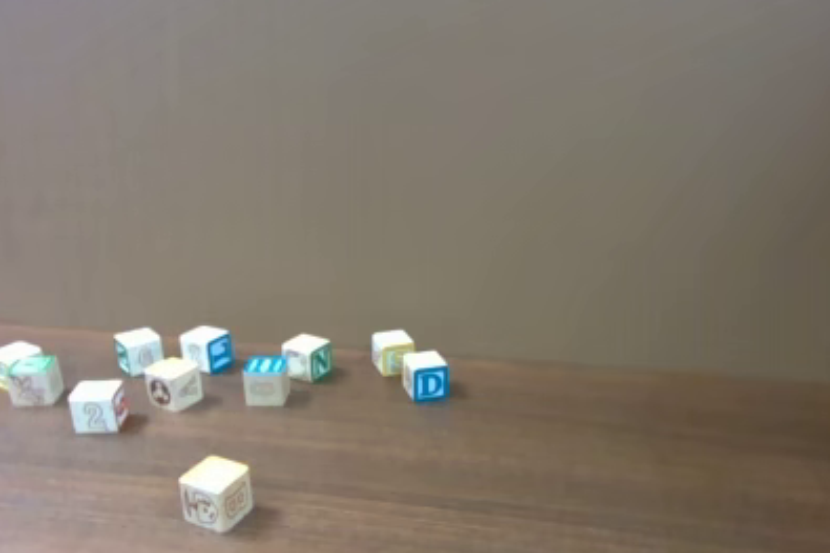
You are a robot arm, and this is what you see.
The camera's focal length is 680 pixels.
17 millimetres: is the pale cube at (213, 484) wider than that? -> Yes
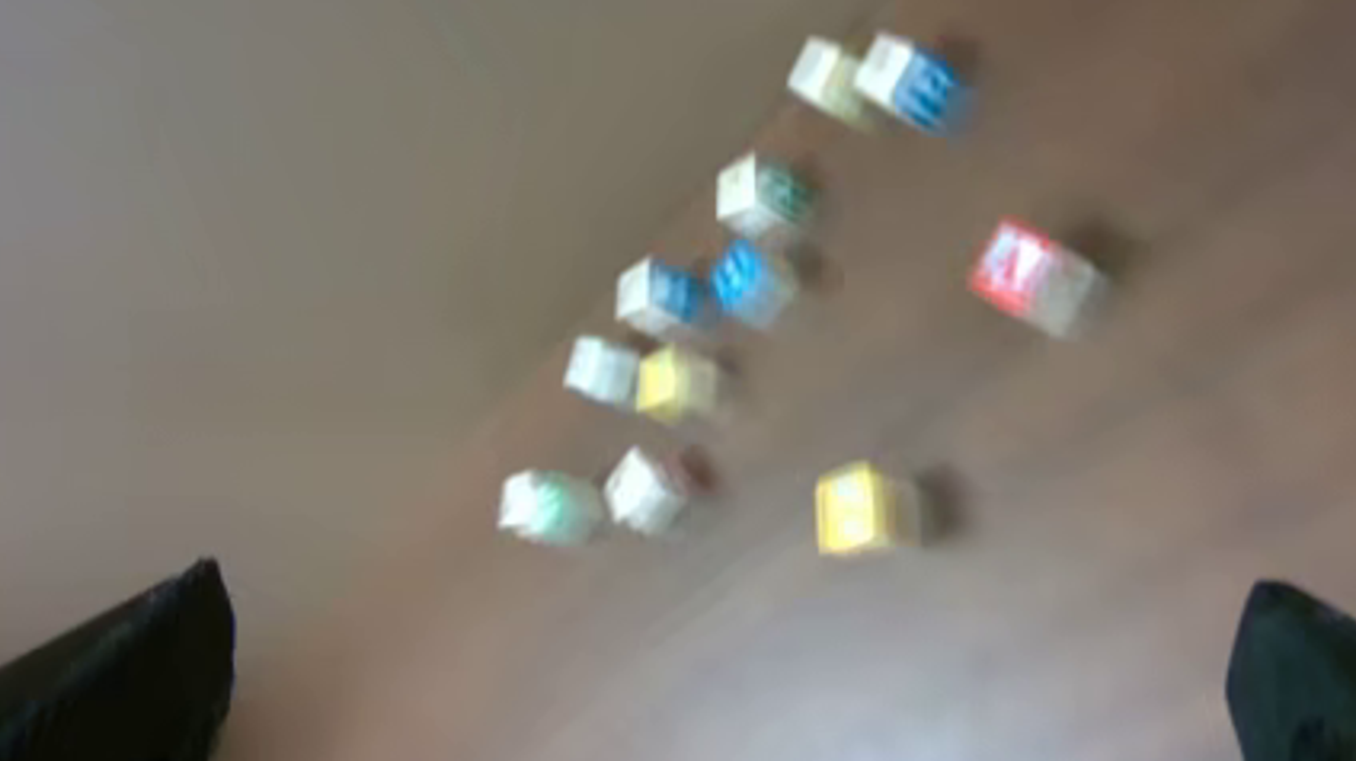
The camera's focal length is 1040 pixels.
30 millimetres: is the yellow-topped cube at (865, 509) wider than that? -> Yes
